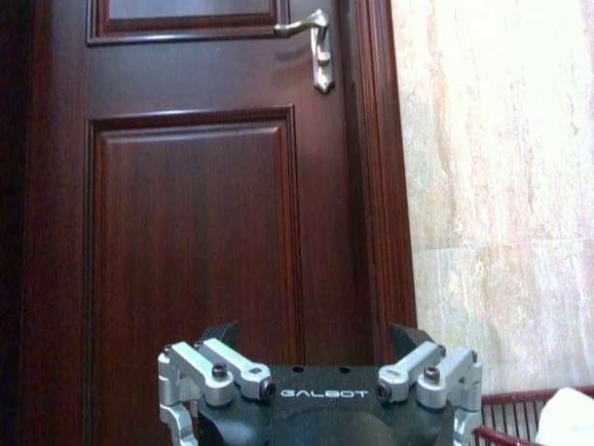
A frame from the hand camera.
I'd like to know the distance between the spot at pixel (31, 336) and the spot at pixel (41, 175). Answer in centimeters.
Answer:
About 24.4 centimeters
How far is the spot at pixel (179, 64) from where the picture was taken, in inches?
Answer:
About 27.4 inches
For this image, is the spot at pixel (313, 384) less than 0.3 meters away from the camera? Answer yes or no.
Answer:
Yes
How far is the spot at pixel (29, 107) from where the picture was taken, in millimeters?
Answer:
About 665 millimeters
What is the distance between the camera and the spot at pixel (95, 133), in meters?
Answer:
About 0.671 meters
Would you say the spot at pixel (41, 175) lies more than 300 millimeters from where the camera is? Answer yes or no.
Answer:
Yes
